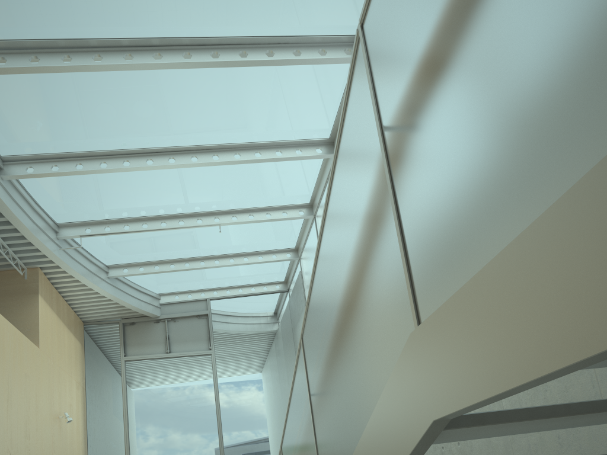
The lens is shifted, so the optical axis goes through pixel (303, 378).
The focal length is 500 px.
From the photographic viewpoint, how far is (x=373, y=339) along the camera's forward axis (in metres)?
1.70

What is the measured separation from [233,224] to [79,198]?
247 cm

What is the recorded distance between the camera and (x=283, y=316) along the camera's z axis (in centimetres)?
1211

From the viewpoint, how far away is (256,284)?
12.1m

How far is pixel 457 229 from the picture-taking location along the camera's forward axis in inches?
43.0

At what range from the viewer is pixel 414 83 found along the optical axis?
1236 mm

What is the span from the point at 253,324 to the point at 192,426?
278 cm

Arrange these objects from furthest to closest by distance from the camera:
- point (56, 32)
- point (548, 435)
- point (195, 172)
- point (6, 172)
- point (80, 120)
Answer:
1. point (195, 172)
2. point (6, 172)
3. point (80, 120)
4. point (56, 32)
5. point (548, 435)

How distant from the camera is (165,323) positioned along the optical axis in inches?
458

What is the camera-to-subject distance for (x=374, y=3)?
143 cm

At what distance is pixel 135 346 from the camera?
37.4 ft

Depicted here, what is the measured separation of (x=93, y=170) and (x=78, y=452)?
555cm

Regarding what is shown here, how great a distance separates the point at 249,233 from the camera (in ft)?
31.6

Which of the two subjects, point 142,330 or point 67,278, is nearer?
point 67,278

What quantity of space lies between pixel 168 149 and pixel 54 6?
2.27 meters

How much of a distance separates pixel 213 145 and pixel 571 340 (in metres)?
7.16

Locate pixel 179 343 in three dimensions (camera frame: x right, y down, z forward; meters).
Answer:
(-2.84, -0.79, 11.58)

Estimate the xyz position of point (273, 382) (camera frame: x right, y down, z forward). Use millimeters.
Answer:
(-694, 99, 11667)

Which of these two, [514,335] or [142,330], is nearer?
[514,335]

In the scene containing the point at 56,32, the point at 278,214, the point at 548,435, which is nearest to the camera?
the point at 548,435

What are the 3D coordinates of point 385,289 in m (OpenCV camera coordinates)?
(0.25, -0.27, 1.55)

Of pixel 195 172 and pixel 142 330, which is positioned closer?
pixel 195 172

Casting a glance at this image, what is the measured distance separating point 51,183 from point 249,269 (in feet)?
15.6
